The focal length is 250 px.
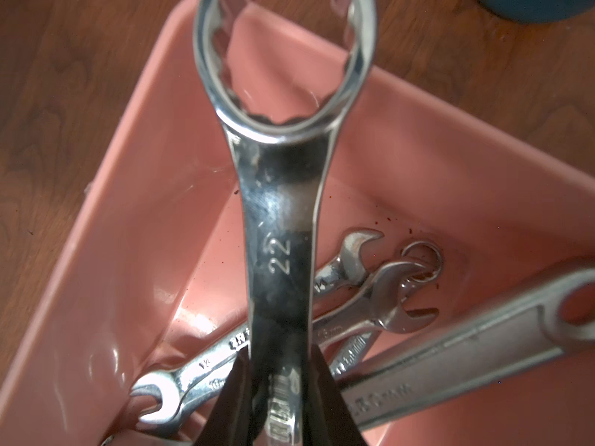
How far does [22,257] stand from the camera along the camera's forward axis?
139mm

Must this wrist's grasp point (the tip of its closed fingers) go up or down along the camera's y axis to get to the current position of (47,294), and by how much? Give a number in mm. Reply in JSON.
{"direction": "up", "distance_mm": 30}

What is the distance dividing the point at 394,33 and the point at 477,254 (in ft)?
0.394

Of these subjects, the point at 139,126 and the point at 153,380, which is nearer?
the point at 139,126

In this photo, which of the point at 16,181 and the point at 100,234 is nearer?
the point at 100,234

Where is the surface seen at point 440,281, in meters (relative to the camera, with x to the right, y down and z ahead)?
(0.076, 0.030, 0.140)

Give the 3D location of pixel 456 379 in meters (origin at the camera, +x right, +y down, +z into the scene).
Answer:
(0.054, 0.050, 0.089)

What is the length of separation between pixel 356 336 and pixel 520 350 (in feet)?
0.222

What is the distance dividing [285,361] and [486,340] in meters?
0.065

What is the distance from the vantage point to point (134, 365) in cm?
12.7

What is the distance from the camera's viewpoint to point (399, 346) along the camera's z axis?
0.305 ft

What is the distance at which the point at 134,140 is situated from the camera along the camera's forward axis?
72 mm

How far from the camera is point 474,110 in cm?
14.1

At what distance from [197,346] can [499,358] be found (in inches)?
5.34

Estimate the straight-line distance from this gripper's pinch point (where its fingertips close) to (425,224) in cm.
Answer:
9.7

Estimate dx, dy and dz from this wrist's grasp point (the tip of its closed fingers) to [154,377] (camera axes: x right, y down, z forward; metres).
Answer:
(-0.073, 0.028, 0.036)

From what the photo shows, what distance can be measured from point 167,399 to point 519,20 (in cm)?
26.8

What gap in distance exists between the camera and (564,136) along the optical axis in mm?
143

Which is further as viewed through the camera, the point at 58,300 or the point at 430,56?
the point at 430,56

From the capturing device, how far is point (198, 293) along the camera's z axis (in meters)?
0.138

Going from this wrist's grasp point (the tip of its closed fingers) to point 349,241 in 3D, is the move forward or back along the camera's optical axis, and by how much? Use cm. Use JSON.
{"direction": "forward", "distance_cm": 4.1}

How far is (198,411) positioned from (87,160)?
0.148 m

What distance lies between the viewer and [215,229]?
0.138m

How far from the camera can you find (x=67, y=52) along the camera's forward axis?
5.39 inches

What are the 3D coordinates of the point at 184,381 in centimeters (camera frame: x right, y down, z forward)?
(-6.1, 7.9, 13.2)
